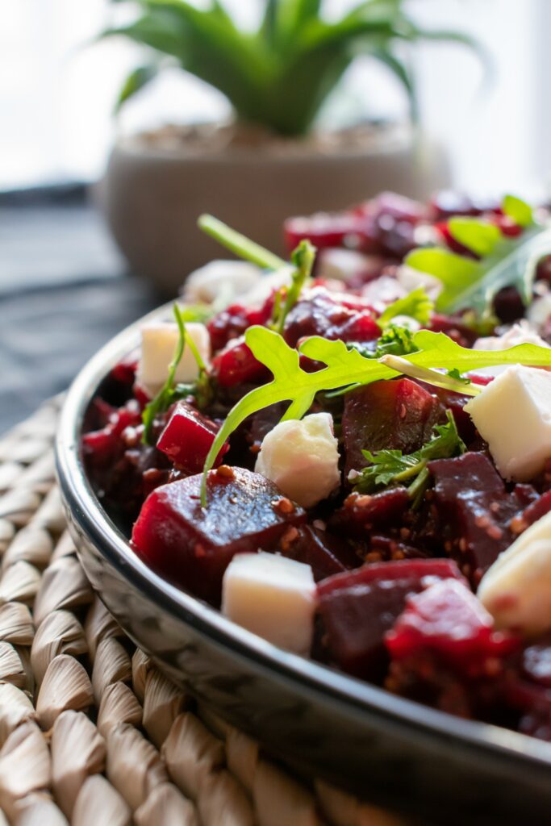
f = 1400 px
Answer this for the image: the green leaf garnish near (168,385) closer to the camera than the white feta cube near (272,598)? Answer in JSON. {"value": false}
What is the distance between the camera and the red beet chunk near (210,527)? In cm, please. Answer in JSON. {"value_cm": 22.2}
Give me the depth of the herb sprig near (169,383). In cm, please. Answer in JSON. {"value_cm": 26.7}
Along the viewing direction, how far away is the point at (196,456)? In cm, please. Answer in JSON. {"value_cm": 24.4}
